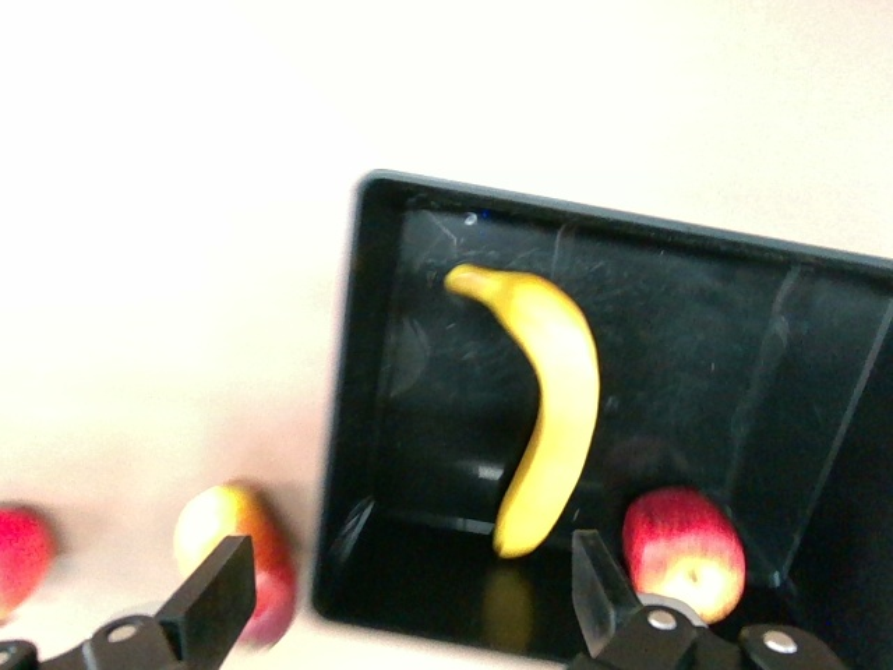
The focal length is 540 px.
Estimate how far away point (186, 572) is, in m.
0.361
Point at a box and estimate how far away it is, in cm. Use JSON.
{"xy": [670, 321], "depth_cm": 34.0}
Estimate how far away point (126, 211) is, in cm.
34.3
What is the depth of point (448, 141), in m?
0.319
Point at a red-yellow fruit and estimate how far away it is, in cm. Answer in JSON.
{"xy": [207, 528], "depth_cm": 35.5}
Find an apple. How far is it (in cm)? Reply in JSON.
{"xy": [684, 552], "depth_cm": 32.1}
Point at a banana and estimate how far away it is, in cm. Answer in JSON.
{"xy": [550, 413], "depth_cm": 32.4}
